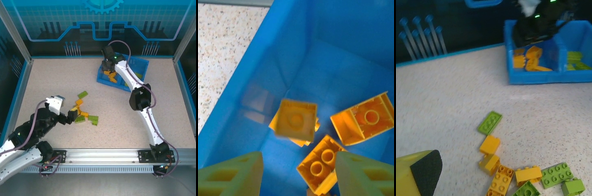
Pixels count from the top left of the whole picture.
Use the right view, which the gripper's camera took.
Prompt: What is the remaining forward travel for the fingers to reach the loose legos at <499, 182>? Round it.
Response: 13 centimeters from the fingertips.

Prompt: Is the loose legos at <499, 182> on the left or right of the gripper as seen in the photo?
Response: Left, judging by the image.

